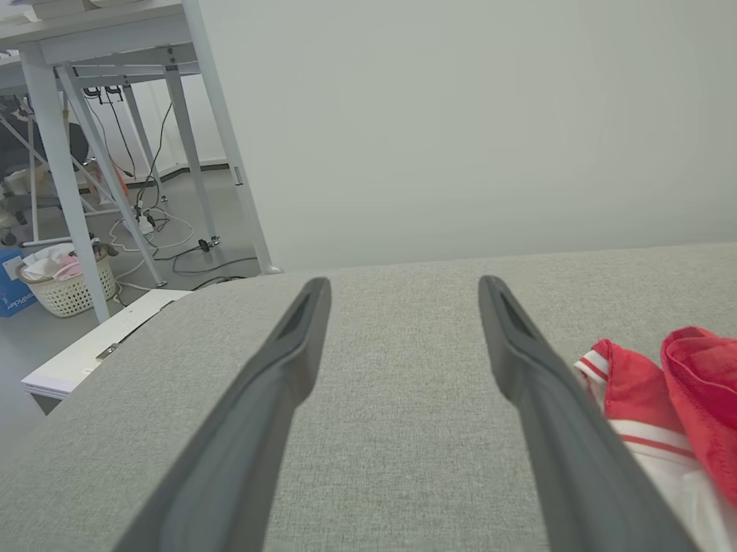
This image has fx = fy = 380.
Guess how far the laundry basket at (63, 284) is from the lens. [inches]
47.0 inches.

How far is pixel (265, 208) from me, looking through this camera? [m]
0.735 meters.

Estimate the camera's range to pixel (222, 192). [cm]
Pixel (222, 192) sits about 239.8 centimeters away.

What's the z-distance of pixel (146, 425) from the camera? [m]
The depth is 0.308 meters.

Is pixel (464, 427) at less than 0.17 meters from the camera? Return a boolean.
false

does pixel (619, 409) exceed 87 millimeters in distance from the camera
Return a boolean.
true

